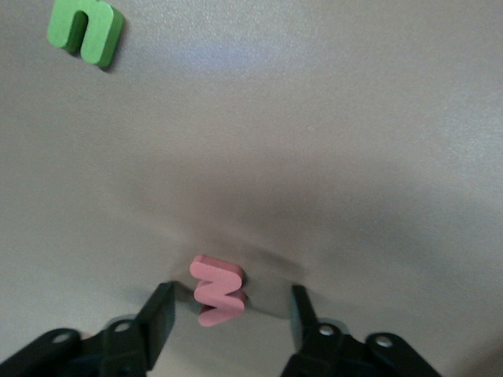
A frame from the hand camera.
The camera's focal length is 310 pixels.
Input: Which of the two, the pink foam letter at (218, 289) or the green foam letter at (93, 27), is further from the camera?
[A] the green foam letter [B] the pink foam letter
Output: [B]
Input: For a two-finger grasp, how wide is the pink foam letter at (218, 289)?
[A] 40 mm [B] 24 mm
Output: [B]
